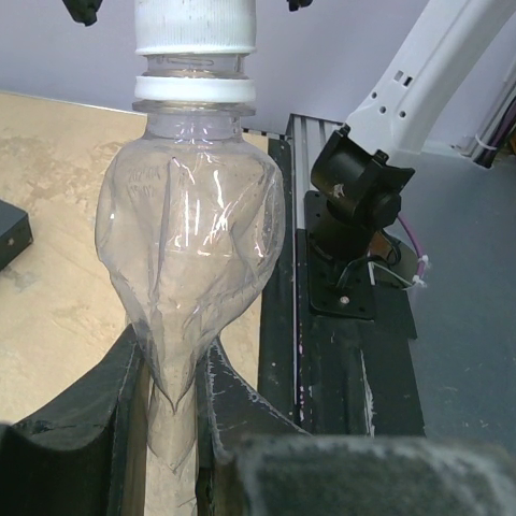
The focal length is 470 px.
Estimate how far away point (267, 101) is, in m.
0.744
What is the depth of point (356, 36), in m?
0.653
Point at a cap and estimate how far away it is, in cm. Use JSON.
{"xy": [182, 26], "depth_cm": 10.4}
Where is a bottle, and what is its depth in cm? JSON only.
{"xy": [191, 204], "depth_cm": 11.2}
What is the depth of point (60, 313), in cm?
45.8
